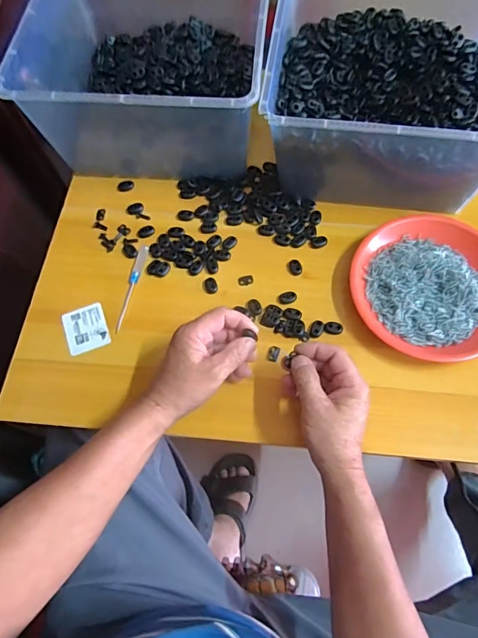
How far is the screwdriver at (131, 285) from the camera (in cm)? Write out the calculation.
Edges: (146, 245), (115, 333)
Real span across the view ≈ 11.7 cm
Apparent span = sqrt((146 - 115)^2 + (333 - 245)^2) = 93 px
Focal length ≈ 420 px
Depth = focal length * real span / apparent span = 420 * 11.7 / 93 = 52.8 cm
